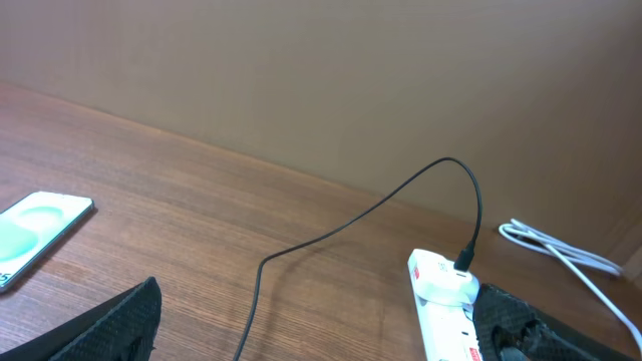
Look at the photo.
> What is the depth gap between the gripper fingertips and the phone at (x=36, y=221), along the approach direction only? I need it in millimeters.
Depth-wise, along the approach, the phone at (x=36, y=221) lies in front of the fingers by 215 mm.
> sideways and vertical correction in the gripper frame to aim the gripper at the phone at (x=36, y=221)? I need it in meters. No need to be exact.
The in-plane displacement from the gripper axis to the phone at (x=36, y=221) amounts to 0.30 m left and 0.11 m down.
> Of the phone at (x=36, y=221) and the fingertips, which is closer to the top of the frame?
The phone at (x=36, y=221) is closer to the top edge than the fingertips.
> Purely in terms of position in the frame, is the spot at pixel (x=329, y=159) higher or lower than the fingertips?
The spot at pixel (x=329, y=159) is higher in the frame.
